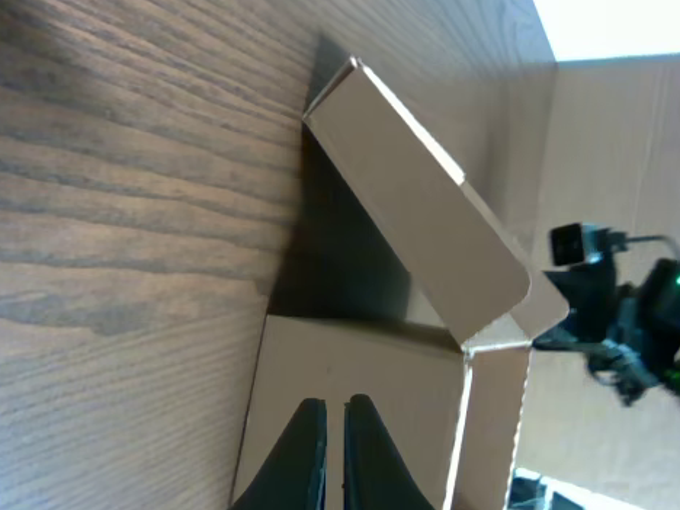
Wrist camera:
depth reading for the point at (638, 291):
47.1 cm
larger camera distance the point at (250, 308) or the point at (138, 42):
the point at (250, 308)
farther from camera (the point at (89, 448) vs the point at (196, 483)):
the point at (196, 483)
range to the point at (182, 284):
18.3 cm
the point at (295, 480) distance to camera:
6.3 cm
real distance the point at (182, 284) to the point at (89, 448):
6.4 cm
